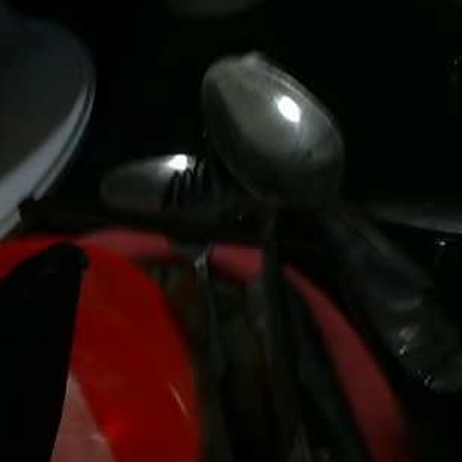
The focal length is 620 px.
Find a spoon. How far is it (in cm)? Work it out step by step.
Pixel: (275, 138)
Edge pixels: (211, 66), (458, 341)
Apparent size = √((458 − 211)² + (341 − 66)²) = 370 px
Real size ≈ 13.6 cm
Distance from the camera = focal length × real size ÷ apparent size = 620 × 13.6 ÷ 370 = 22.8 cm
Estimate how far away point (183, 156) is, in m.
0.267
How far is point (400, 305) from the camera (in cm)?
19.5
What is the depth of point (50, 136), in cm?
31.3
